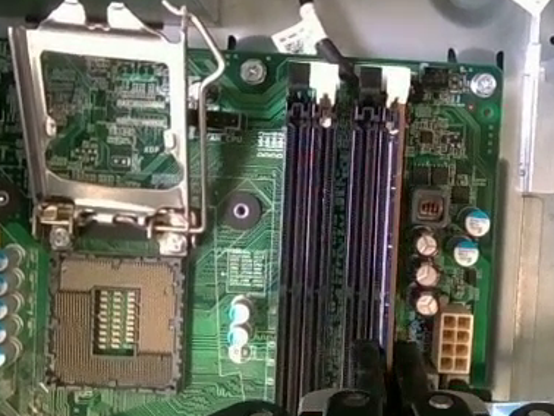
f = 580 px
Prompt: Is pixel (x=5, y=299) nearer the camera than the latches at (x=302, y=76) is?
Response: no

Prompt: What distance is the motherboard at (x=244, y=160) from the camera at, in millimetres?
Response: 184 mm

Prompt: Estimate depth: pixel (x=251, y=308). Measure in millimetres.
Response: 185 mm

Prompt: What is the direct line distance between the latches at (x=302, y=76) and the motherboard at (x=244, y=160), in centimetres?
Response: 3.5 cm

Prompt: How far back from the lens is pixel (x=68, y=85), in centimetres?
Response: 18.6 cm

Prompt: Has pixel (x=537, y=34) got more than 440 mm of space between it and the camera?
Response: no

